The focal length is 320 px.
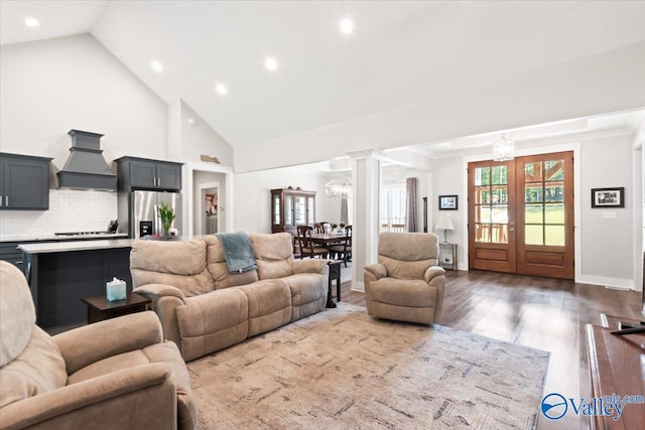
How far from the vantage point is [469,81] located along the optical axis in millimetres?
3818

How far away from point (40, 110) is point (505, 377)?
719 centimetres

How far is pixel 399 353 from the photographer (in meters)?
2.75

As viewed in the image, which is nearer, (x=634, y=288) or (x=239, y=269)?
(x=239, y=269)

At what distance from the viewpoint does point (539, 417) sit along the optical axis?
1.91 meters

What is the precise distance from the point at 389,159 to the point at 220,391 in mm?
4337

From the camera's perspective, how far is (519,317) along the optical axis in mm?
3699

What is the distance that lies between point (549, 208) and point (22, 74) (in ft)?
29.9

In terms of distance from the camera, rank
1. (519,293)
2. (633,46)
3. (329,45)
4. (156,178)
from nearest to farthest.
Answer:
(633,46) < (329,45) < (519,293) < (156,178)

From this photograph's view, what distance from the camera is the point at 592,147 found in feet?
17.5

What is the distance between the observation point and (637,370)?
1.23 metres

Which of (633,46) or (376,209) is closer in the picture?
(633,46)

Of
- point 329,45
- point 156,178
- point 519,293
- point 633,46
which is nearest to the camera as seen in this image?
point 633,46

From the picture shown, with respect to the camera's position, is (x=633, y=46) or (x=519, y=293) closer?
(x=633, y=46)

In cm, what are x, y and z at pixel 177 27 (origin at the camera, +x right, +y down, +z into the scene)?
(-212, -275, 471)

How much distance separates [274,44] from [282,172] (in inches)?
206

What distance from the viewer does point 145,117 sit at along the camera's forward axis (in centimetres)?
645

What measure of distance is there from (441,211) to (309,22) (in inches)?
192

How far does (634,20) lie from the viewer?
2.82 m

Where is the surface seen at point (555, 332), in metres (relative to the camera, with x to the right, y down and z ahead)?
(2.34, 1.18, 3.23)

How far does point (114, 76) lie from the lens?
6.07 meters

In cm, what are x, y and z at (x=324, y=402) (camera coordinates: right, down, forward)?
(1, 121, 207)

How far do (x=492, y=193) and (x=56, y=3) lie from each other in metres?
7.78
